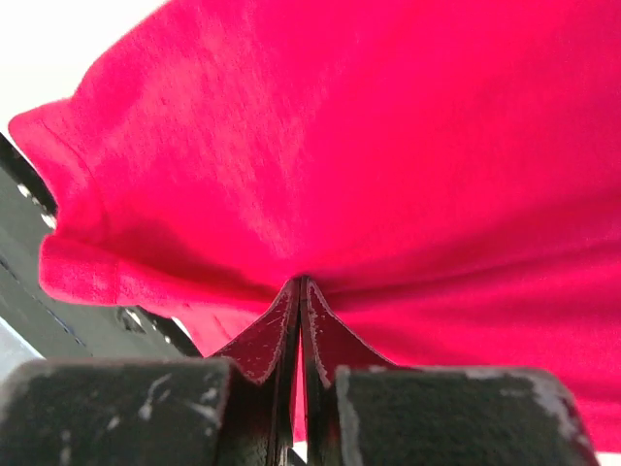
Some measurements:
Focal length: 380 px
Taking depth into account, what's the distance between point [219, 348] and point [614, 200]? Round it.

Straight-line distance, point [219, 348] to point [614, 200]: 0.17 m.

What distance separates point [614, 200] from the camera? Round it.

In camera coordinates, point [614, 200] has a depth of 0.10 m.

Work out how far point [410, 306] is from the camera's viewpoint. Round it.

Point [410, 306] has a depth from the camera of 0.13 m.

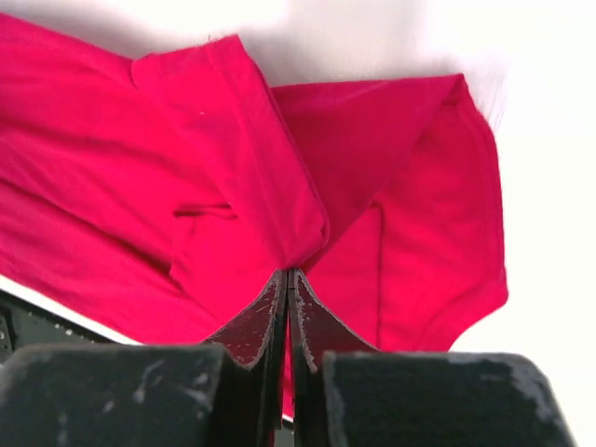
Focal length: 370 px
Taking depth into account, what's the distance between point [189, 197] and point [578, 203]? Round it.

Straight-line distance, point [189, 197] to point [578, 203]: 0.26 m.

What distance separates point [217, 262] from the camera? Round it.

In camera coordinates, point [217, 262] has a depth of 0.30 m.

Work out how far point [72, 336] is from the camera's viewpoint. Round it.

Point [72, 336] has a depth from the camera of 0.42 m.

